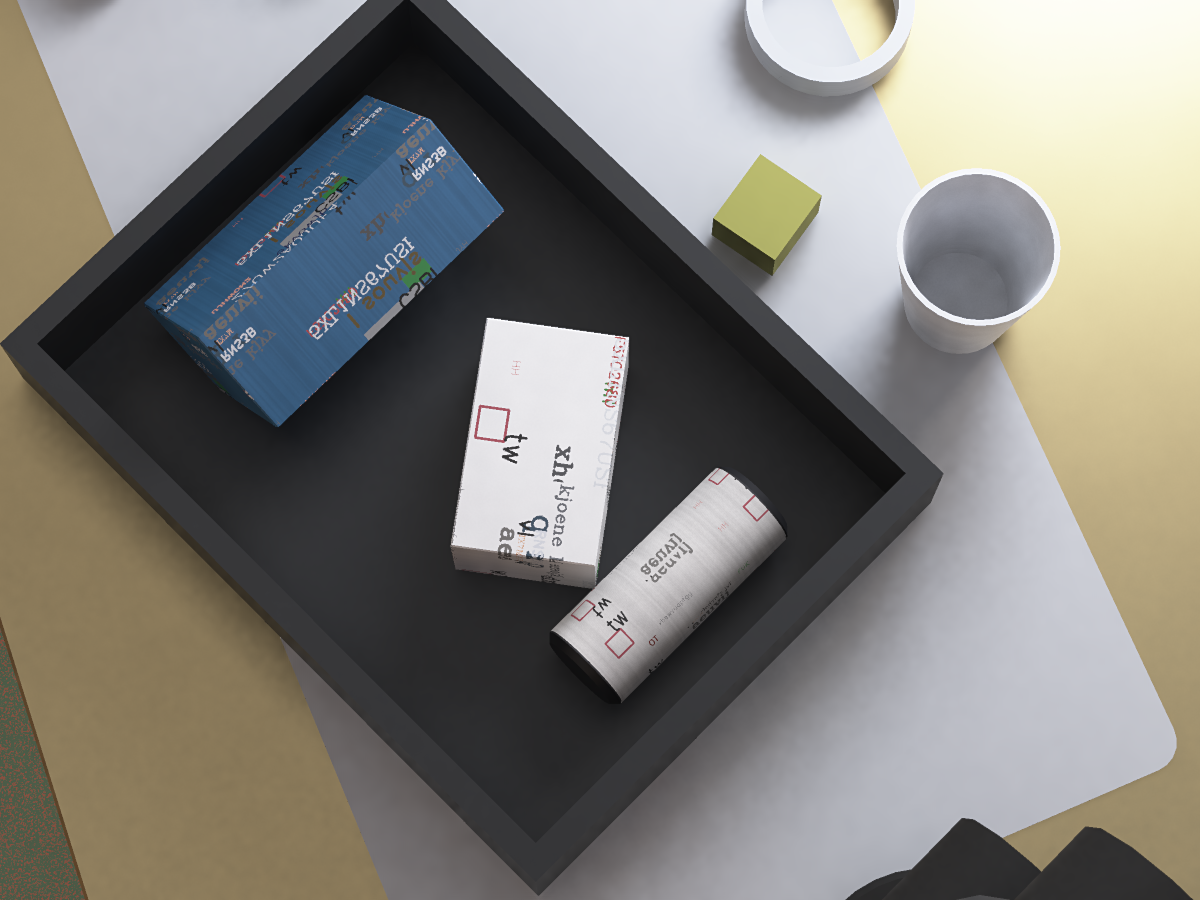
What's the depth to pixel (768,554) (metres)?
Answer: 1.83
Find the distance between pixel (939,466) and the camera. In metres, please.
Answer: 1.87
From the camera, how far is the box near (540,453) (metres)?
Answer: 1.81
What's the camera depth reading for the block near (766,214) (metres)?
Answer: 1.87
